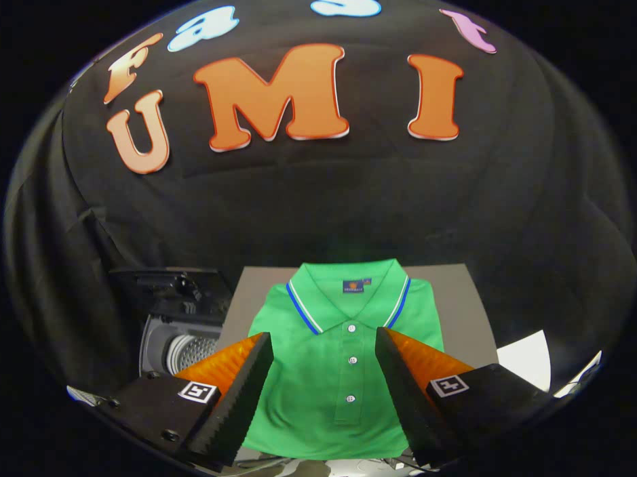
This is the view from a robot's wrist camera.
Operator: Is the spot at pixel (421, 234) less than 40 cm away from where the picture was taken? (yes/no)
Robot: No
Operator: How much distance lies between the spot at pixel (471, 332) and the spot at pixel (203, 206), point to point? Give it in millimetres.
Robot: 800 mm
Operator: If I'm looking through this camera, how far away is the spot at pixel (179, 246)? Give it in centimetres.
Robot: 83.8 cm
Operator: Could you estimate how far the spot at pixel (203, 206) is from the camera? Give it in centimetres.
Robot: 68.0 cm
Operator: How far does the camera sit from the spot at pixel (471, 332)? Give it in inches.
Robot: 8.8 in
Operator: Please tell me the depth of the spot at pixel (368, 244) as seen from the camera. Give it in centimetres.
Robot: 79.0 cm
